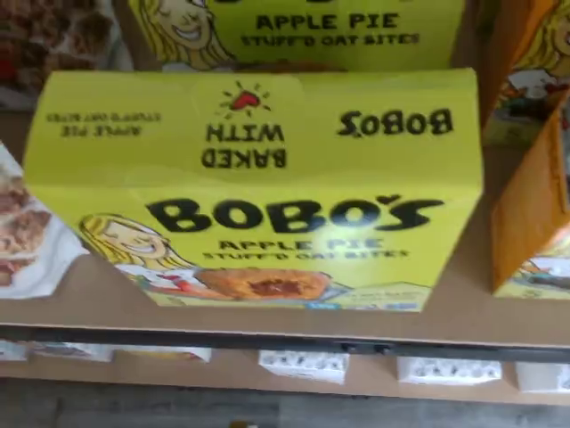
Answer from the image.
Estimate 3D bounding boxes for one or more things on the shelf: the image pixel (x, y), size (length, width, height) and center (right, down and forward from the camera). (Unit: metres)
1. yellow-green snack box: [338, 191]; [0.151, 0.061, 0.153]; [-0.004, 0.003, 0.251] m

